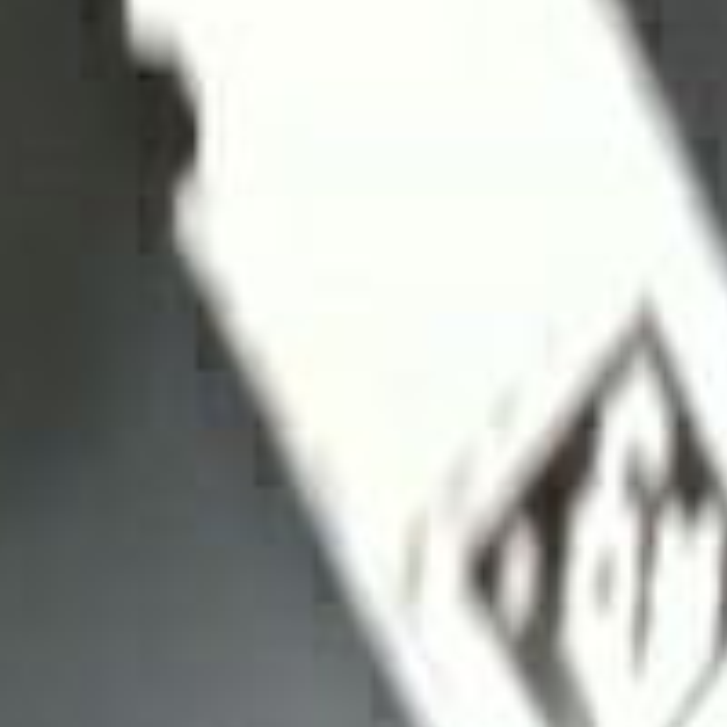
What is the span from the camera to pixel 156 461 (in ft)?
0.395

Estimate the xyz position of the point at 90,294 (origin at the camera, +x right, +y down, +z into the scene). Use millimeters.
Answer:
(-28, -4, 117)

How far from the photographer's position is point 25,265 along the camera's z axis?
0.375ft

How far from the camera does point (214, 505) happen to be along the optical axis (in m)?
0.123

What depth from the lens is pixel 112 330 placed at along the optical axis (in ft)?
0.387

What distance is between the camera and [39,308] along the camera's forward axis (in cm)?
11.5

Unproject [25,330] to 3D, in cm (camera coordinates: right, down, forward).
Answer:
(-3.5, -0.2, 11.5)

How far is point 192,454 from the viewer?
4.79 inches

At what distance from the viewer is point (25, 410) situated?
0.115m

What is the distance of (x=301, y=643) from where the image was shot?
12.8 cm

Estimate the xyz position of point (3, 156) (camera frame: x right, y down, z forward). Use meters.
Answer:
(-0.036, -0.012, 0.113)

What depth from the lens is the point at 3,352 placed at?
0.375ft

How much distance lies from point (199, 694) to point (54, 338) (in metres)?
0.027
